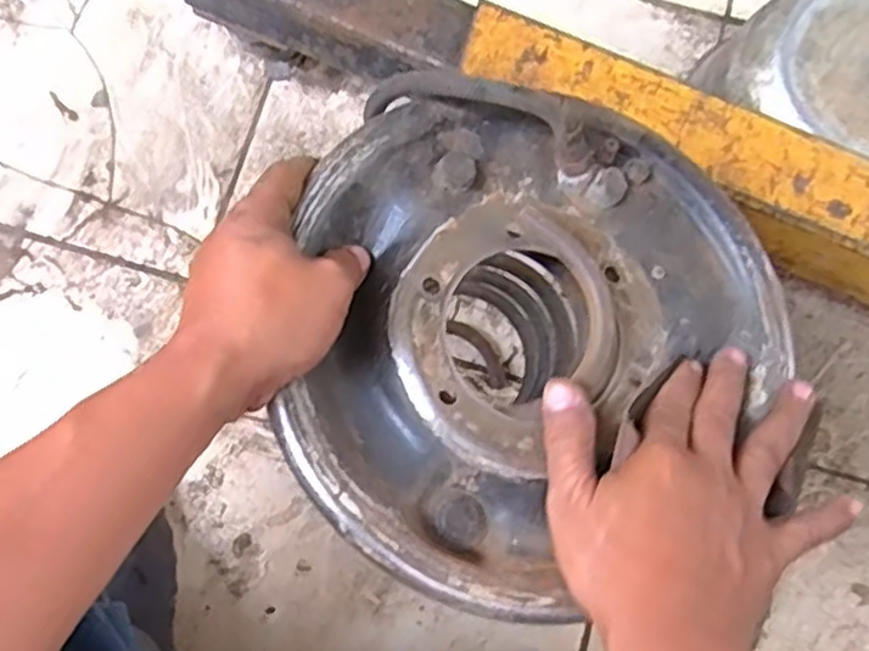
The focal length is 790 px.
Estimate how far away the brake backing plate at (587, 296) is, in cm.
39.0
